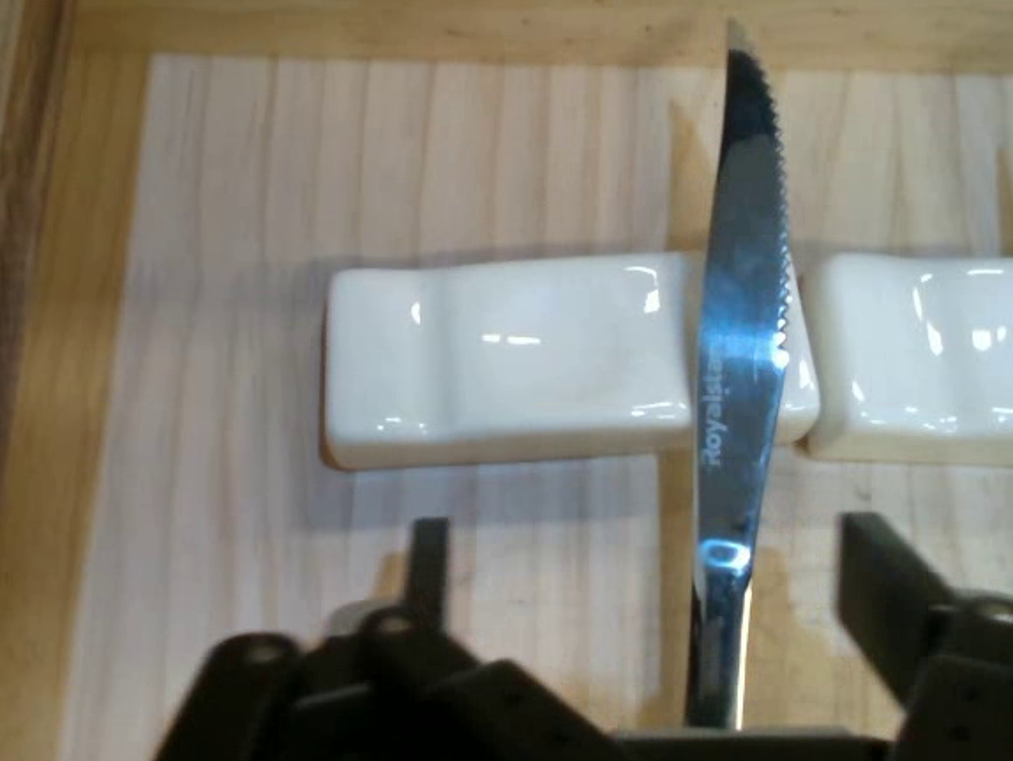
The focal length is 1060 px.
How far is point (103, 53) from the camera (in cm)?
28.1
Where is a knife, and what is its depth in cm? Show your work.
Location: (740, 357)
Endpoints: (698, 373), (782, 378)
Size in the image = sqrt((782 - 698)^2 + (378 - 373)^2) = 84 px
True size: about 1.7 cm
Depth = focal length * true size / size in the image = 1060 * 1.7 / 84 = 21.5 cm
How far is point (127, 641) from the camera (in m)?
0.239
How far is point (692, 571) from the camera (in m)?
0.233
